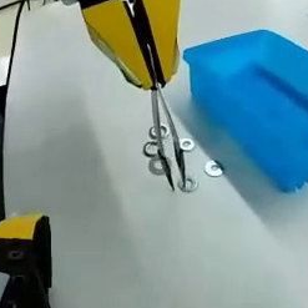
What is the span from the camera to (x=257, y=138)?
0.193 meters

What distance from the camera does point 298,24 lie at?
38.9 centimetres

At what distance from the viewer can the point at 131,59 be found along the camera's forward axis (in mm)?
115

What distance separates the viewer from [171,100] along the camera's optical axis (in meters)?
0.281

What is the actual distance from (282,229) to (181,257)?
74 millimetres

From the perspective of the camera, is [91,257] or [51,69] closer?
[91,257]

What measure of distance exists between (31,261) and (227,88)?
18.4cm

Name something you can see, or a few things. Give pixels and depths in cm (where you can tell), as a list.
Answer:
- tweezers (160, 127)
- container (282, 99): 25.8 cm
- washers (187, 145): 23.7 cm

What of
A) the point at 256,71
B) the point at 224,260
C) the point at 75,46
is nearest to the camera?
the point at 224,260

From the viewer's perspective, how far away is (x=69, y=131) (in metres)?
0.267

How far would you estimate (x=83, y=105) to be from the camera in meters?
0.292

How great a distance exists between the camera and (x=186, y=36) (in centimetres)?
38.1

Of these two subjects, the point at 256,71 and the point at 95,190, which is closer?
the point at 95,190

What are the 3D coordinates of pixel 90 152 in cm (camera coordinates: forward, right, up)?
(24.4, -6.0, 0.0)

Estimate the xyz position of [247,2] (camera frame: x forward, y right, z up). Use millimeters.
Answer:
(475, 195, 323)

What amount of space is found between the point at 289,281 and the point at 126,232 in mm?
118

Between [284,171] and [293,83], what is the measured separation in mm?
138

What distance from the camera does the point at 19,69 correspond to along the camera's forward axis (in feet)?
1.223
